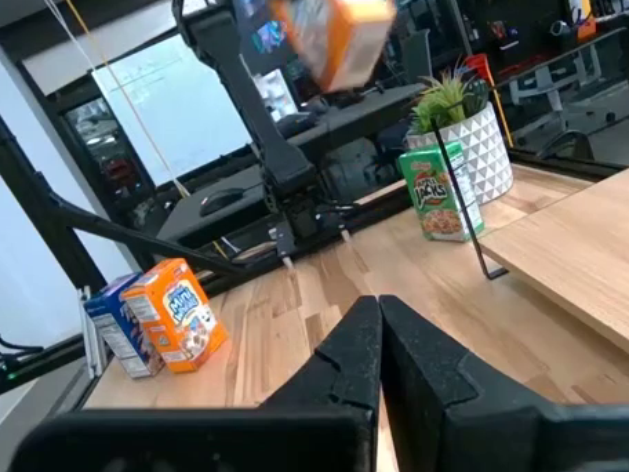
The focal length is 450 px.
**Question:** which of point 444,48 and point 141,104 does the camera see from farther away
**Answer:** point 141,104

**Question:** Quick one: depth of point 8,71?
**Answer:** 9.4 ft

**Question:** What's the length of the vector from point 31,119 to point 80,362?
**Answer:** 8.8 ft

